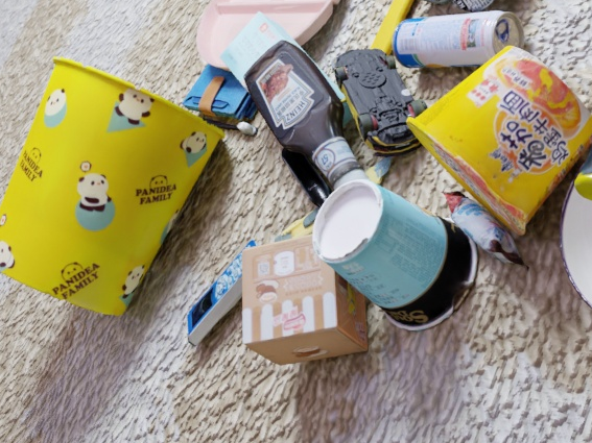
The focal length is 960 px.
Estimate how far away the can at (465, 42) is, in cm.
97.1
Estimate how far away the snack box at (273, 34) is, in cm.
109.9
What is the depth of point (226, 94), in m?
1.23
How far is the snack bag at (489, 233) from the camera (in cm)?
82.9
